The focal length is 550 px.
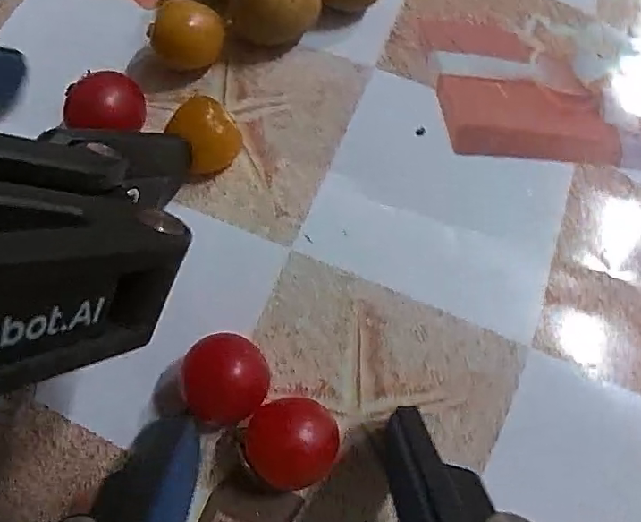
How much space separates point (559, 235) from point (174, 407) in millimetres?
112

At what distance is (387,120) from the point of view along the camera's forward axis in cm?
15.3

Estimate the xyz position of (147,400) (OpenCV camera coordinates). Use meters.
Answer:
(-0.043, 0.034, 0.128)

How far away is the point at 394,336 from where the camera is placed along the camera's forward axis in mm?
134

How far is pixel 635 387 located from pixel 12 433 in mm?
169

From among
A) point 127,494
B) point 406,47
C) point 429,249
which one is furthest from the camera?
point 406,47

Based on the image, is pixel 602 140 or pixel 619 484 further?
pixel 602 140

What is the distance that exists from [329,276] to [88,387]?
68mm

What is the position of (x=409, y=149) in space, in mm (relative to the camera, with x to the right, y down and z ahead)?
(25, -31, 151)

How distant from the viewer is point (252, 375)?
0.117 m

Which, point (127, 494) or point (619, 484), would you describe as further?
point (619, 484)

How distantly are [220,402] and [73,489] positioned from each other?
4.9 cm

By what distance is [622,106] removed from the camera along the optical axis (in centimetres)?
16.0

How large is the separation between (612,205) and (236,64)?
12.1 cm

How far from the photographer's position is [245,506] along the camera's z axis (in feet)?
0.397

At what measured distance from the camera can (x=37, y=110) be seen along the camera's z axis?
0.503 feet

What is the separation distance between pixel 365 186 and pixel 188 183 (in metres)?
0.048

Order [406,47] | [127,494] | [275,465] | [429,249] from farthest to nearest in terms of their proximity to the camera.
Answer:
[406,47]
[429,249]
[275,465]
[127,494]

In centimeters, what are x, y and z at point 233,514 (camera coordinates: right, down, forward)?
(-2.0, 6.0, 12.0)

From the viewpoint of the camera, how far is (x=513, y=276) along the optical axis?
0.459 feet

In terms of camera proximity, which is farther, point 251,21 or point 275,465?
point 251,21

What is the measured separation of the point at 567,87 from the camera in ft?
0.527

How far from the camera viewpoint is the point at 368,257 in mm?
140
